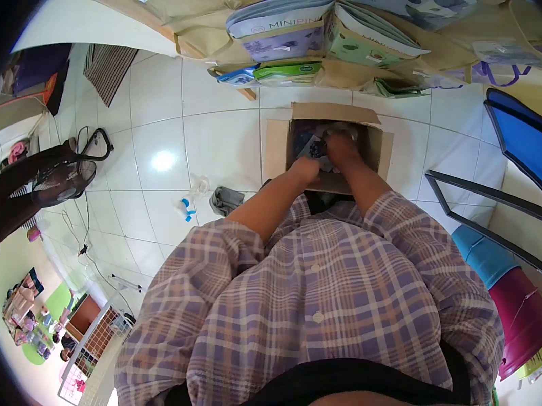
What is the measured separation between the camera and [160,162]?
0.793 metres

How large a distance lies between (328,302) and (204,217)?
0.744 metres

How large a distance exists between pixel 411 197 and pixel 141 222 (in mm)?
1288

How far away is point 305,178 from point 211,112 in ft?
1.496

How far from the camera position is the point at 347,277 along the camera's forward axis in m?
0.212

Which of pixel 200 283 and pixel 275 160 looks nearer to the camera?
pixel 200 283

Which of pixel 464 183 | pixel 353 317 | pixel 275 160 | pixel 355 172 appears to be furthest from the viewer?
pixel 464 183

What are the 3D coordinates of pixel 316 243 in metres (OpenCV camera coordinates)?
(0.067, 0.060, 0.302)

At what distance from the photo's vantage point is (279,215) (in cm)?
41.1

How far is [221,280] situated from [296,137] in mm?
510

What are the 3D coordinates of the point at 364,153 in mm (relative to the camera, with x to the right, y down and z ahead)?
(281, -152, 575)

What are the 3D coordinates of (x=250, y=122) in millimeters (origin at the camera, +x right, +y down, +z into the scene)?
(-73, -278, 677)

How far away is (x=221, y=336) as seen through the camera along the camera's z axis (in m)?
0.158

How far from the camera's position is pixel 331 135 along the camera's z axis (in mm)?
526

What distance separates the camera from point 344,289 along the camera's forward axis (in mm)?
198

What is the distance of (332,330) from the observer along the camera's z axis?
165 mm

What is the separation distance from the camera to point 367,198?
40.9 cm

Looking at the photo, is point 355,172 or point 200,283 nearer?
point 200,283

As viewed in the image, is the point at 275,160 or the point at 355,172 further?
the point at 275,160

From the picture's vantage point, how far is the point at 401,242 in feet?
0.828

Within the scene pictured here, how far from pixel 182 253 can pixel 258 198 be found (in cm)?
16.8

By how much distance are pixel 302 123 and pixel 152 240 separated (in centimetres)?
96.6

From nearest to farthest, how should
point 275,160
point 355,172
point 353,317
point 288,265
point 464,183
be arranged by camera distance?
point 353,317 < point 288,265 < point 355,172 < point 275,160 < point 464,183
